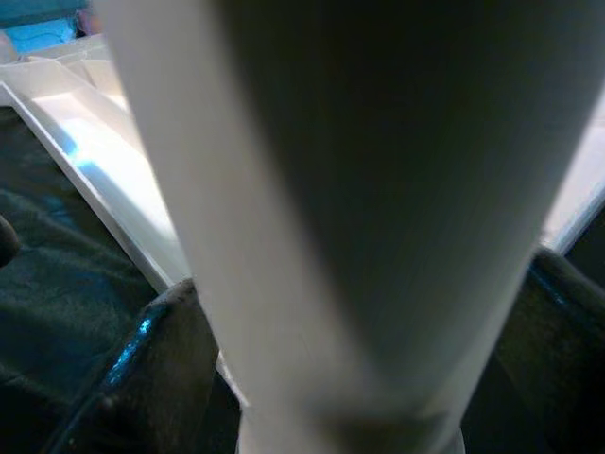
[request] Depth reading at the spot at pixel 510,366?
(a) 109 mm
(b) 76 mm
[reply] b
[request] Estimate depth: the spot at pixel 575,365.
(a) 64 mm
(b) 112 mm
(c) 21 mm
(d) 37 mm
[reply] a
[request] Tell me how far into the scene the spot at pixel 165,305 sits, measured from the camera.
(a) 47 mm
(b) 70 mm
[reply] b
